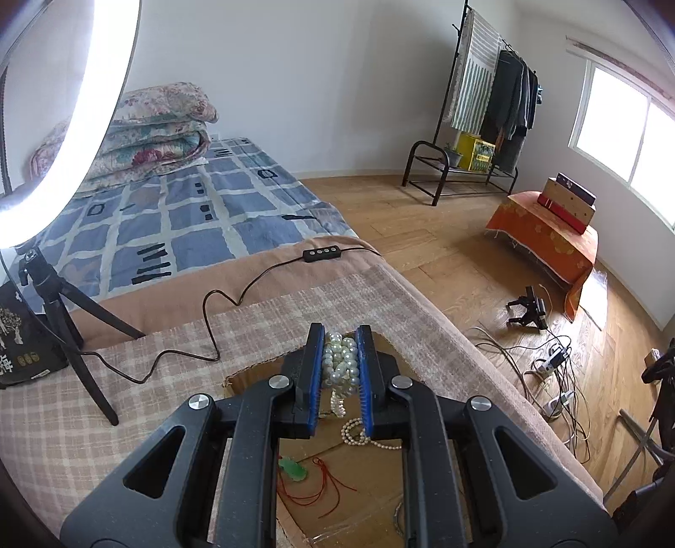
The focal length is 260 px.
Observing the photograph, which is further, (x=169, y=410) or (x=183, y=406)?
(x=169, y=410)

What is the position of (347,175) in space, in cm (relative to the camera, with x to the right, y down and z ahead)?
(6.6, -64.0, 176.9)

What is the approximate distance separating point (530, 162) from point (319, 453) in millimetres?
3121

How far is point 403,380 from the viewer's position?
0.260 feet

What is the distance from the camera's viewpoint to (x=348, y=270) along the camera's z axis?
0.44 metres

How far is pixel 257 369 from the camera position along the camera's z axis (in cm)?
21.7

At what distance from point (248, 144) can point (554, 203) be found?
1830 mm

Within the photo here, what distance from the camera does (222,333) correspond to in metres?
0.30

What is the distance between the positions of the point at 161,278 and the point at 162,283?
38 millimetres

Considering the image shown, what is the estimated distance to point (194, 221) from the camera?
0.52m

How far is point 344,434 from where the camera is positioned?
0.22 m

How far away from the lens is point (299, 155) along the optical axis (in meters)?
1.48

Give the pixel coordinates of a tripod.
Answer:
(63, 320)

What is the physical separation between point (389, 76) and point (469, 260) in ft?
4.24

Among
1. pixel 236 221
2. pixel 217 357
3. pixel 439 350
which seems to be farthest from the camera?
pixel 236 221

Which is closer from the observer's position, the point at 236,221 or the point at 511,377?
the point at 236,221

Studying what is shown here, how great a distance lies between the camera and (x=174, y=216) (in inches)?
20.89

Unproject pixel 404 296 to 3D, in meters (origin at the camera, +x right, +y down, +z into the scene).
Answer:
(0.104, 0.047, 0.402)
